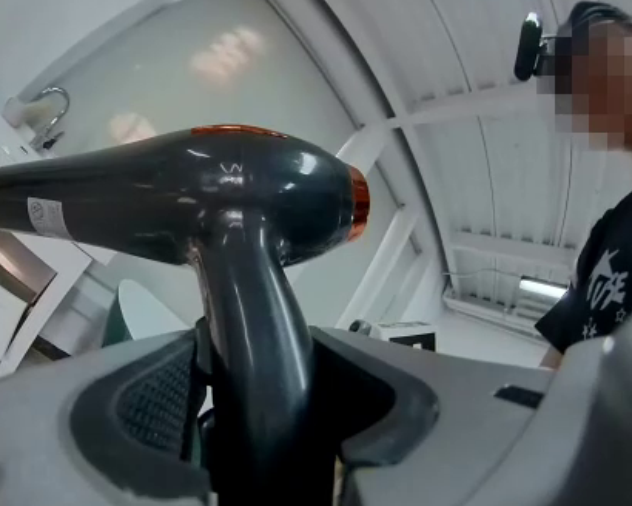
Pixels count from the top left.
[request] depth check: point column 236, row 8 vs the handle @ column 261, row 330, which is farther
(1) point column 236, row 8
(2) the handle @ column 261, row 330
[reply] 1
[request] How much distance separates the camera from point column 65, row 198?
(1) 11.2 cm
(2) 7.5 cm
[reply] 2
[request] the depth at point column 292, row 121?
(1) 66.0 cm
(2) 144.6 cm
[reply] 2
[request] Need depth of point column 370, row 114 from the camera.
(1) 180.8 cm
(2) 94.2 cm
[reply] 1
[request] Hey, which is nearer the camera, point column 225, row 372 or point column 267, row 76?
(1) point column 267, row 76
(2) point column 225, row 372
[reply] 2
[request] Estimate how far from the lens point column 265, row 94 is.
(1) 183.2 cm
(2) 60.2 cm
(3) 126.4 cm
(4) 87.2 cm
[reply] 3
